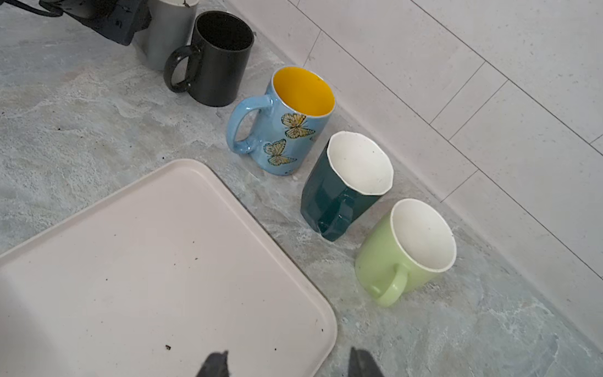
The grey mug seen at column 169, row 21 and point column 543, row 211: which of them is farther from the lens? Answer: Point column 543, row 211.
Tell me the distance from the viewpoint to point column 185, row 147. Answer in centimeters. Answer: About 47.6 cm.
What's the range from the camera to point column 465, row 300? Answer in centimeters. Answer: About 52.8 cm.
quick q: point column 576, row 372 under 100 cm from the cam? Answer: Yep.
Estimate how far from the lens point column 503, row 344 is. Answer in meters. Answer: About 0.515 m.
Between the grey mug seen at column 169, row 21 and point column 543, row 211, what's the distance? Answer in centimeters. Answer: About 57.9 cm.
